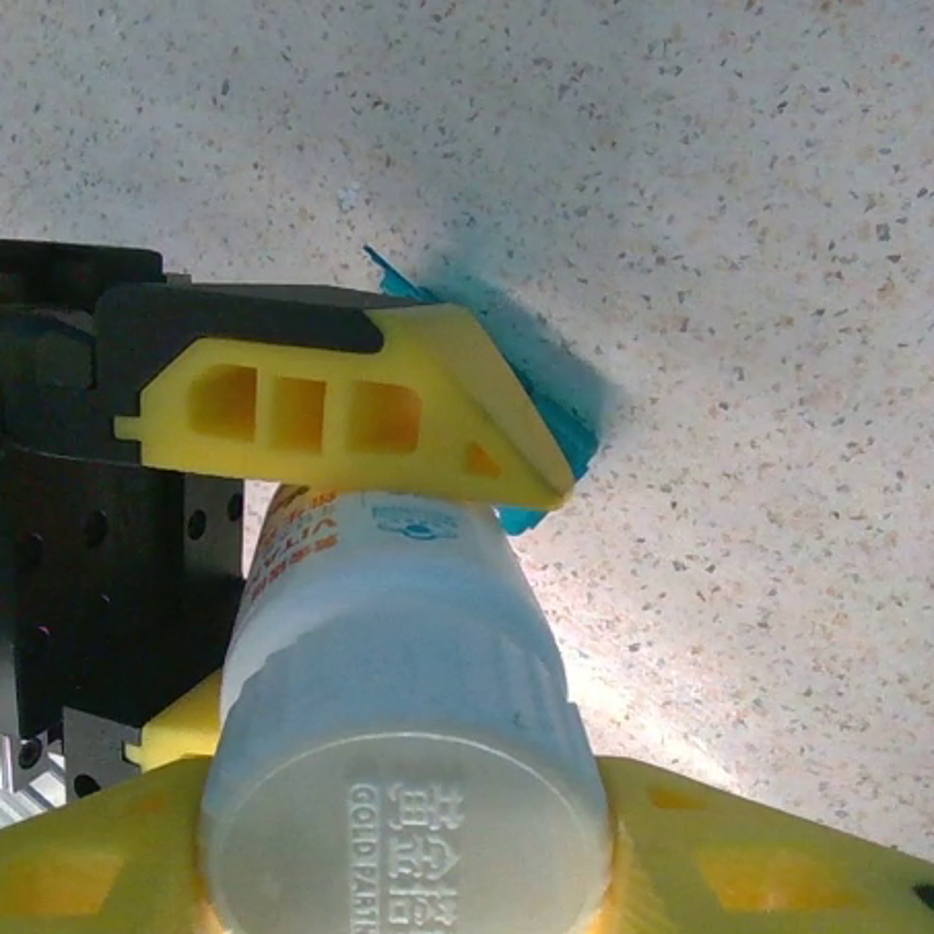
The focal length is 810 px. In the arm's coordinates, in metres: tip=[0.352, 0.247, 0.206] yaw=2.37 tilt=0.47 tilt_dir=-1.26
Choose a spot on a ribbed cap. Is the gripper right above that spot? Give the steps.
Ribbed cap: at (401, 836)
Spot straight below the gripper: (404, 802)
Offset right in the picture ≈ 0.006 m
Offset up in the picture ≈ 0.008 m, ignoring height (the point only appears below the landing spot because of the viewpoint)
Picture right, in the arm's axes = (cos(yaw), sin(yaw)) = (cos(2.37), sin(2.37)) = (-0.717, 0.697)
Picture up, in the arm's axes = (-sin(yaw), cos(yaw)) = (-0.697, -0.717)
Move = offset right · picture right + offset up · picture up = 0.006 · (-0.717, 0.697) + 0.008 · (-0.697, -0.717) = (-0.010, -0.002) m
New position = tip + move = (0.352, 0.247) + (-0.010, -0.002) = (0.342, 0.245) m
Length of the move = √((-0.010)² + (-0.002)²) = 0.010 m
Lined up (within 0.02 m)? 0.010 < 0.02, so yes
